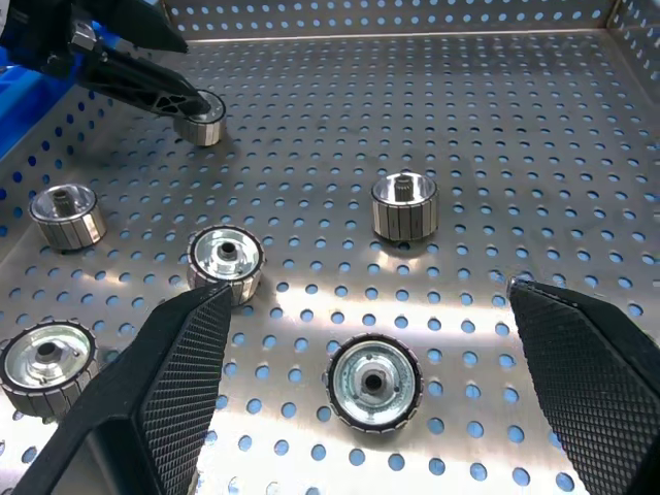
Distance from the roller @ (373, 383) to pixel (579, 58) (cm)? -> I get 36.5 centimeters.
What is the depth value of pixel (624, 134) (cm)? -> Depth: 29.1 centimeters.
Is pixel (578, 341) less than 5 centimeters away from where the picture was taken? -> no
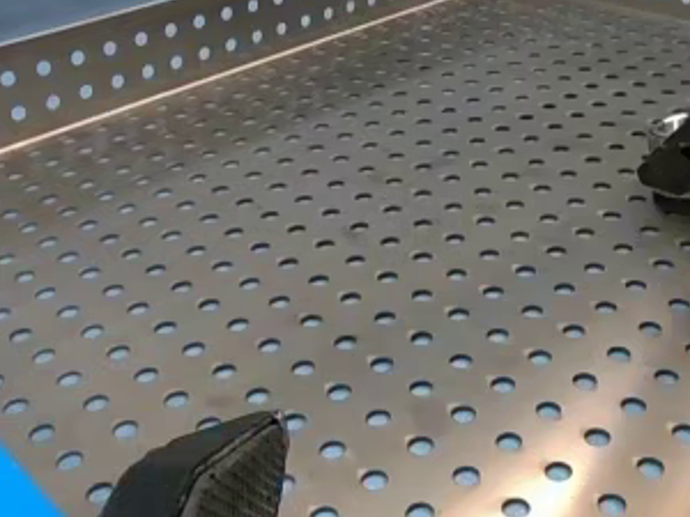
Distance from pixel (70, 373) to pixel (26, 102) (cm)? -> I get 17.6 centimeters.
What is the depth value of pixel (26, 102) (cm)? -> Depth: 39.4 centimeters.
Is pixel (297, 315) less than 20 centimeters away from where the picture was taken? -> no
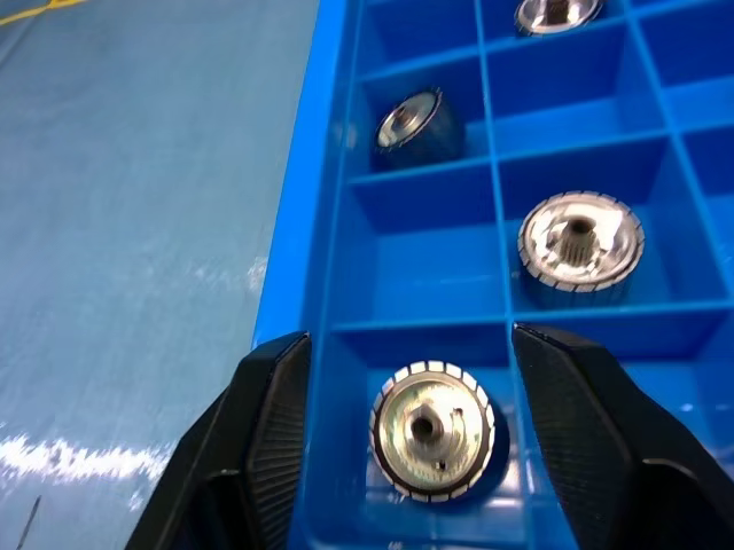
Distance from pixel (439, 336) to the eighth roller @ (432, 432) (cm)? -> I get 2.9 centimeters.
What is the depth value of the eighth roller @ (432, 432) (cm)? -> Depth: 13.0 centimeters.
Is pixel (439, 336) less than 29 centimeters away from where the picture was taken? -> yes
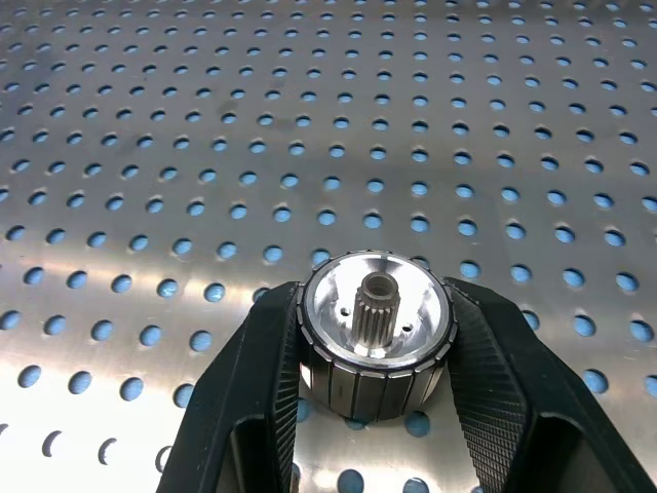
Distance from the metal roller @ (376, 338) to the steel tray @ (205, 154) (cm)? -> I get 12.7 centimeters.
What is the depth value of pixel (121, 305) (cm)? -> Depth: 13.8 centimeters.
Is the steel tray @ (205, 154) less than 10 centimeters away from where the picture was taken? -> no
